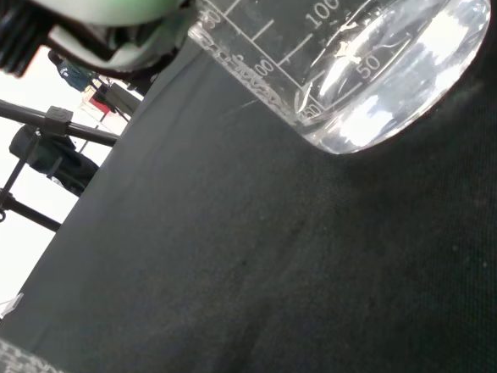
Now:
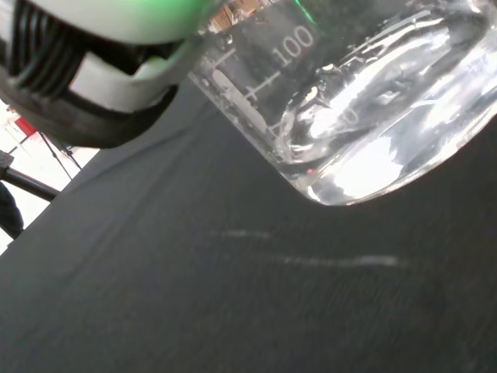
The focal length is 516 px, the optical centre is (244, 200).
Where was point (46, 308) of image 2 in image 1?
[109, 224]
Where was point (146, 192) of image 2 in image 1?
[181, 106]
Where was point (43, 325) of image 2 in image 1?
[107, 236]
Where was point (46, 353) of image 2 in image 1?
[108, 254]
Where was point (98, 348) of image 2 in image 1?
[144, 236]
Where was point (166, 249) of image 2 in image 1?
[194, 143]
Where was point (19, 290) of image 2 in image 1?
[91, 219]
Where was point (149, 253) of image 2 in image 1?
[181, 151]
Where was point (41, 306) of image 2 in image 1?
[106, 224]
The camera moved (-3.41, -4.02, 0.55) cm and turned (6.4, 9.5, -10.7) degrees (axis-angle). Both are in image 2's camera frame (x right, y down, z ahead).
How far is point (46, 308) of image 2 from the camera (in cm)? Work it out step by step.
Match in image 1: (109, 224)
Lens distortion: small
Without the rotation = (109, 224) rotated by (-6.4, -9.5, 10.7) degrees = (3, 250)
Shift in y = 250 - 308 = -58 px
Pixels from centre = 250 - 200 = 50 px
Depth = (focal length * move down - pixels from centre * move ahead) / shift = (516 * (-4.02) - 50 * 0.55) / (-58) = (-2074.32 - 27.5) / (-58) = -2101.82 / (-58) = 36.2 cm
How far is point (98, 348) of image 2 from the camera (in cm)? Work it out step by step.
Match in image 1: (144, 236)
Lens distortion: small
Without the rotation = (144, 236) rotated by (-6.4, -9.5, 10.7) degrees = (39, 269)
Shift in y = 269 - 348 = -79 px
Pixels from centre = 269 - 200 = 69 px
Depth = (focal length * move down - pixels from centre * move ahead) / shift = (516 * (-4.02) - 69 * 0.55) / (-79) = (-2074.32 - 37.95) / (-79) = -2112.27 / (-79) = 26.7 cm
